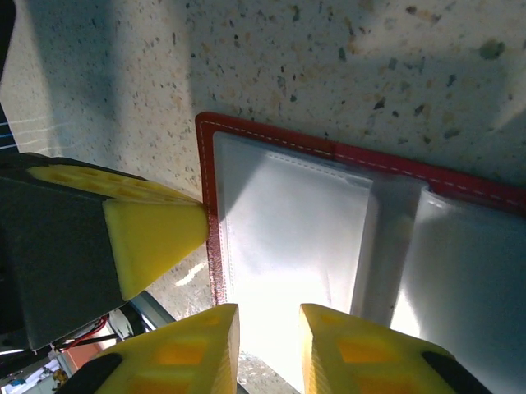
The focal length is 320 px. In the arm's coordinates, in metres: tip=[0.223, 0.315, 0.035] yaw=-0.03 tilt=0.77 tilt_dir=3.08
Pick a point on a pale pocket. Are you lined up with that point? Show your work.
Pale pocket: at (288, 239)
Where the gripper would land if lowered straight down: (316, 282)
Error right in the image ≈ -0.012 m
Error up in the image ≈ 0.012 m
Image right, in the arm's axes = (cos(yaw), sin(yaw)) = (cos(-0.03), sin(-0.03)) = (1.000, -0.030)
Image up, in the arm's axes = (-sin(yaw), cos(yaw)) = (0.030, 1.000)
Move = error right × image right + error up × image up = -0.012 × (1.000, -0.030) + 0.012 × (0.030, 1.000) = (-0.012, 0.012) m
New position = tip + move = (0.223, 0.315) + (-0.012, 0.012) = (0.211, 0.327) m
Distance to move = √((-0.012)² + 0.012²) = 0.017 m
Lined up (within 0.02 m)? 0.017 < 0.02, so yes
